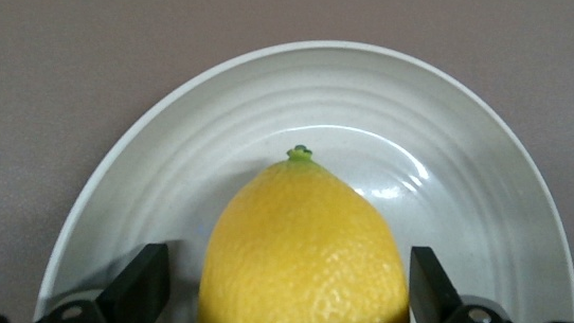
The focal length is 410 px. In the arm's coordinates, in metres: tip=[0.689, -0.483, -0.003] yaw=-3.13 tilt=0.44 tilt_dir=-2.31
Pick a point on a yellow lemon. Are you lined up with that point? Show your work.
Yellow lemon: at (304, 265)
Going straight down, the gripper lands at: (289, 265)
Gap right in the image ≈ -0.012 m, after correcting for the viewing angle (in raw pixels, the point is right of the landing spot)
Gap up in the image ≈ 0.009 m
Image right, in the arm's axes = (cos(yaw), sin(yaw)) = (cos(-3.13), sin(-3.13)) = (-1.000, -0.012)
Image up, in the arm's axes = (-sin(yaw), cos(yaw)) = (0.012, -1.000)
Move = gap right * image right + gap up * image up = -0.012 * (-1.000, -0.012) + 0.009 * (0.012, -1.000) = (0.012, -0.009) m
Goal = tip + move = (0.689, -0.483) + (0.012, -0.009) = (0.701, -0.492) m
Length of the move = sqrt(0.012^2 + (-0.009)^2) = 0.015 m
Lined up (within 0.02 m)? 0.015 < 0.02, so yes
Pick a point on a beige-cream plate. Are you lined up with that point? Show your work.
Beige-cream plate: at (323, 64)
Going straight down, the gripper lands at: (289, 265)
Gap right in the image ≈ 0.008 m
Gap up in the image ≈ 0.078 m
Image right, in the arm's axes = (cos(yaw), sin(yaw)) = (cos(-3.13), sin(-3.13)) = (-1.000, -0.012)
Image up, in the arm's axes = (-sin(yaw), cos(yaw)) = (0.012, -1.000)
Move = gap right * image right + gap up * image up = 0.008 * (-1.000, -0.012) + 0.078 * (0.012, -1.000) = (-0.007, -0.078) m
Goal = tip + move = (0.689, -0.483) + (-0.007, -0.078) = (0.682, -0.561) m
Length of the move = sqrt((-0.007)^2 + (-0.078)^2) = 0.078 m
Lined up (within 0.02 m)? 0.078 >= 0.02, so no
